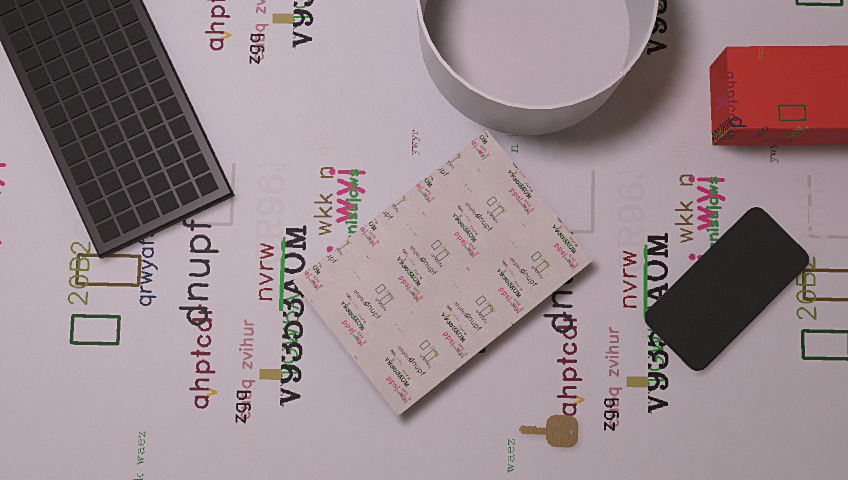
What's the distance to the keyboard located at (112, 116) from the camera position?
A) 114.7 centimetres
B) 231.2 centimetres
A
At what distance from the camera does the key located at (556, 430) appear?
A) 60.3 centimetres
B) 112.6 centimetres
B
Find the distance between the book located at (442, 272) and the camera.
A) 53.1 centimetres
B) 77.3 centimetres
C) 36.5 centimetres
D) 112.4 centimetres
D
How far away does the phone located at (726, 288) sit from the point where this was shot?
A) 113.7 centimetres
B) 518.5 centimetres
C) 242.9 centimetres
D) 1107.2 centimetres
A
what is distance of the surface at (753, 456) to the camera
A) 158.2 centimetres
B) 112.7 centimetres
B
